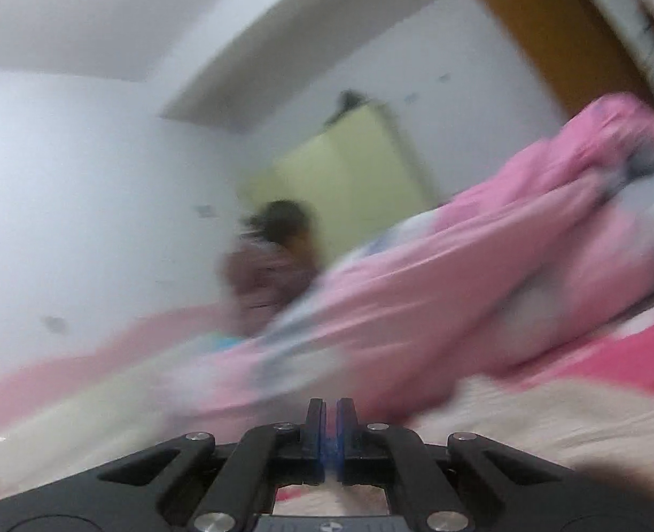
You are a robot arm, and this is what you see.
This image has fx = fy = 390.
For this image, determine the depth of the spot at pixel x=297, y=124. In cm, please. 279
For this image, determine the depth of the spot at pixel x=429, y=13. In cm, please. 222
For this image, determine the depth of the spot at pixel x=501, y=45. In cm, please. 208
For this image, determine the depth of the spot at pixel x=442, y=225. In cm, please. 66
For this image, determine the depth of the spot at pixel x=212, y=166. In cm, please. 259
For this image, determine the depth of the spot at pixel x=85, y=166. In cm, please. 172
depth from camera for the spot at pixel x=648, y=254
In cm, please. 53
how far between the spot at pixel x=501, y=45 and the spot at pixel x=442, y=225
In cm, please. 214
